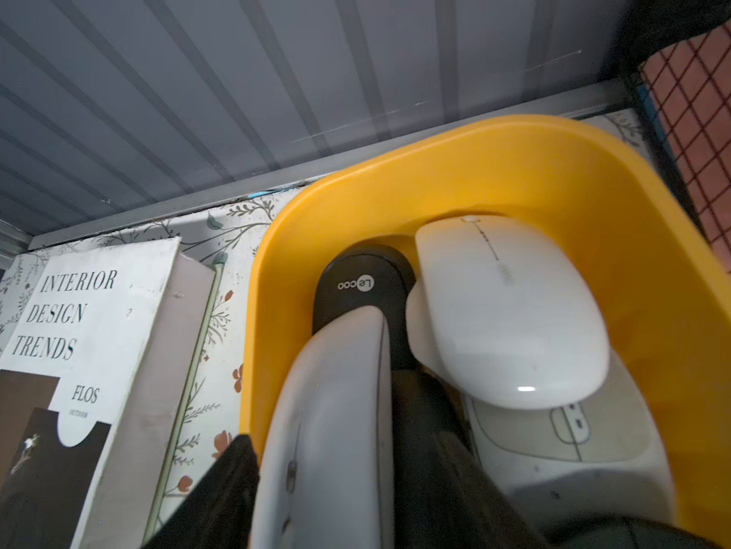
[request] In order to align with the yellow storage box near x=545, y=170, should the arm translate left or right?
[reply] right
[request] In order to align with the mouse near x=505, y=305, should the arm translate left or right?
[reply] right
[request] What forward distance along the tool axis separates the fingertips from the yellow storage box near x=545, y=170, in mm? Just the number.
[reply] 78
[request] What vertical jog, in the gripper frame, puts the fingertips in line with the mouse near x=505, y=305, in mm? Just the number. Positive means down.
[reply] -29
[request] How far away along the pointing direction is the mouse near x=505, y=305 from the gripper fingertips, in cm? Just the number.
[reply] 3.1
